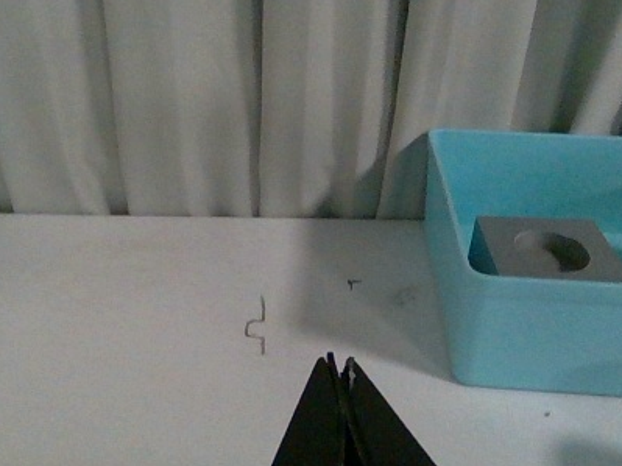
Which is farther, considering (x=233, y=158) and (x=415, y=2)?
(x=233, y=158)

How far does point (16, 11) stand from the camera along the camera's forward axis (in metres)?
0.50

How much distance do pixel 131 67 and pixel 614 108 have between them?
44.0 centimetres

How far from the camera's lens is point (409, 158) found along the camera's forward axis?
1.959 ft

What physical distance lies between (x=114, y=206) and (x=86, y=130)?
0.297 feet

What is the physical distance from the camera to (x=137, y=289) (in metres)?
0.53

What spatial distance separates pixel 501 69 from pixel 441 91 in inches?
2.09

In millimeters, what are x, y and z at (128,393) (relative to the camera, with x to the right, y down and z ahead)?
(-131, 115, 437)

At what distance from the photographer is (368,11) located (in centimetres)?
51.7

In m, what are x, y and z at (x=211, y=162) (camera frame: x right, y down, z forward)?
(-0.098, -0.068, 0.602)

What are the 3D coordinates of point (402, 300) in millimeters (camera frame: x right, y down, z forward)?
(77, 57, 536)

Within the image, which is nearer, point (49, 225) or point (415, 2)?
point (415, 2)

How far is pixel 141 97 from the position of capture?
0.55 meters

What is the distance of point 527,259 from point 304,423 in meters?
0.42

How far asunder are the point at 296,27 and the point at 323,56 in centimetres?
3.7

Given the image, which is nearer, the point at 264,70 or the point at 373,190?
the point at 264,70

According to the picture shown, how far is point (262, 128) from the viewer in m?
0.58

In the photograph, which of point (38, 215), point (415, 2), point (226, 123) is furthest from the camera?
point (38, 215)

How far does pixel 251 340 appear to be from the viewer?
48.7cm

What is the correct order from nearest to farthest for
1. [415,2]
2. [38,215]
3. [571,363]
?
[571,363] → [415,2] → [38,215]

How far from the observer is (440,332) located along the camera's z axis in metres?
0.51

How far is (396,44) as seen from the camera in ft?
1.78

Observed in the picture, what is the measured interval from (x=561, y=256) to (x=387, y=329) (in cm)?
14.2
